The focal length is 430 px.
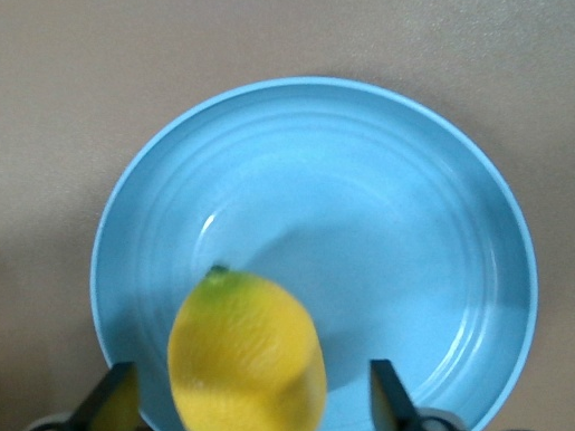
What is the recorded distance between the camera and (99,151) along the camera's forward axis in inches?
8.47

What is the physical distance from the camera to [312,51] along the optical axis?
0.20 m

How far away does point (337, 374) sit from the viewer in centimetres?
22.2

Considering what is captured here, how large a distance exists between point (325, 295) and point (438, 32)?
0.13 metres

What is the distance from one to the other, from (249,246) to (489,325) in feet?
0.39

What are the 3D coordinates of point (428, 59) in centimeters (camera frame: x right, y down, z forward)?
(6.3, -7.0, 19.2)

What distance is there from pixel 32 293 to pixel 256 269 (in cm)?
12.8

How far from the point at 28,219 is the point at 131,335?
3.34 inches

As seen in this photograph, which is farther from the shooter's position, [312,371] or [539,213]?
[539,213]

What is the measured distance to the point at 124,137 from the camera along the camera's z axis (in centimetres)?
21.3

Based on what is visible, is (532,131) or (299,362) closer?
(299,362)

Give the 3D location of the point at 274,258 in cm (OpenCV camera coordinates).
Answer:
(-0.7, 2.1, 21.3)

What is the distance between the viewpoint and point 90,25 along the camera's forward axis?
0.663ft

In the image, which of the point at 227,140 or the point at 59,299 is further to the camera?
the point at 59,299

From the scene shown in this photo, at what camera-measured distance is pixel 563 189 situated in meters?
0.20

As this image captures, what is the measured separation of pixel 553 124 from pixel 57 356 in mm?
283

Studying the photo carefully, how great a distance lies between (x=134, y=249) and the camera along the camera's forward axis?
0.21 metres

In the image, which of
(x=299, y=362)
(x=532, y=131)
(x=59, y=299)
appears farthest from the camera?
(x=59, y=299)

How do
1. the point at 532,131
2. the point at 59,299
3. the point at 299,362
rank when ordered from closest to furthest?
the point at 299,362 → the point at 532,131 → the point at 59,299

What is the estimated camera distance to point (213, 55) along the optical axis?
0.20 m

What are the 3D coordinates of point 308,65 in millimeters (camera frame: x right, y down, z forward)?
(10, -69, 197)

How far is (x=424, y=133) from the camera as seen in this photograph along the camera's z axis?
183 mm

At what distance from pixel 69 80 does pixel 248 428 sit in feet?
0.59
